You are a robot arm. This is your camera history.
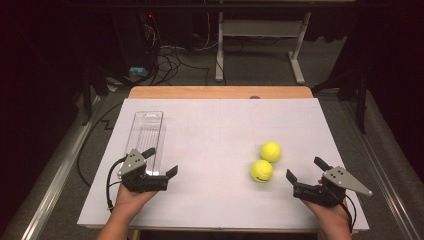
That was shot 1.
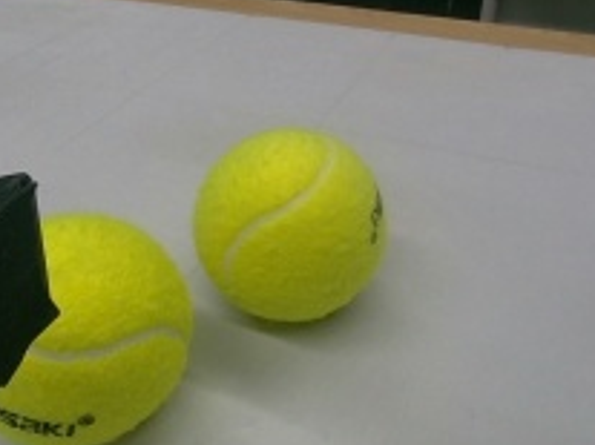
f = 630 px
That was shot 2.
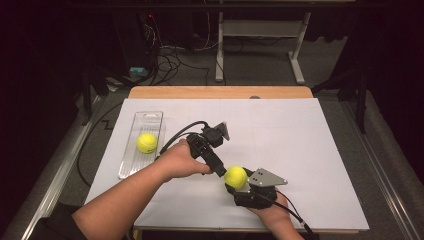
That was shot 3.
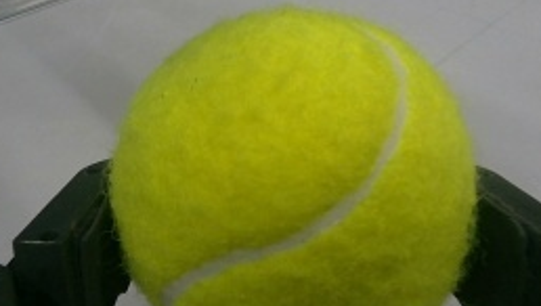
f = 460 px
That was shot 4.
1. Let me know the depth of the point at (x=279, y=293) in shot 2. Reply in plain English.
I'd say 19.4 centimetres.
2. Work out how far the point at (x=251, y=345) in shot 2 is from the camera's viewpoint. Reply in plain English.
Roughly 21.9 centimetres from the viewpoint.
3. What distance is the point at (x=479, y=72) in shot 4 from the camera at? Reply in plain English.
23.3 centimetres from the camera.
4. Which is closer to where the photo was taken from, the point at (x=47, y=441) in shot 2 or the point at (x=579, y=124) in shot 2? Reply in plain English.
The point at (x=47, y=441) in shot 2 is in front.
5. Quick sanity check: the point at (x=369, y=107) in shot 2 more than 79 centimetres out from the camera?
No.
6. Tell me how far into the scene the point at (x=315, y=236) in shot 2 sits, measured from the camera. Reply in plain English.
18.6 centimetres.
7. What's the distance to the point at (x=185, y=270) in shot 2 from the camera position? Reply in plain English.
Approximately 25.0 centimetres.
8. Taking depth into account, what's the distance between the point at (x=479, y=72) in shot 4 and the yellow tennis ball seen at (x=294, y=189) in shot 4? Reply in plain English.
21.5 centimetres
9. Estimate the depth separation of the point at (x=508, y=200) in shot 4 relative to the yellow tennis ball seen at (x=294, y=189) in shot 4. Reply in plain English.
My estimate is 3.1 centimetres.
